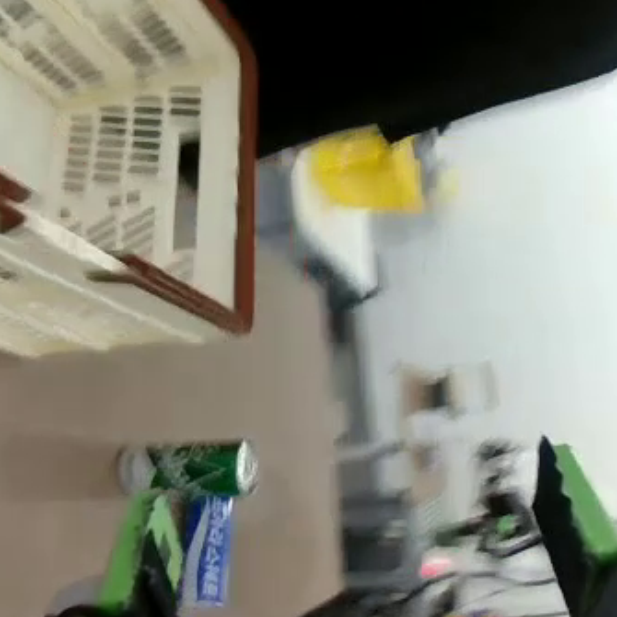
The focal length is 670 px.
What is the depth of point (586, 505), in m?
0.113
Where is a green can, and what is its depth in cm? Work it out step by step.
Position in the image: (194, 468)
Endpoints: (187, 444), (187, 492)
Size in the image = 492 - 444 = 48 px
Physical size: about 4.5 cm
Distance = focal length * physical size / size in the image = 670 * 4.5 / 48 = 62.8 cm
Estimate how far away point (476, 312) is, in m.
4.119
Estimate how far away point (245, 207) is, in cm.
49.2
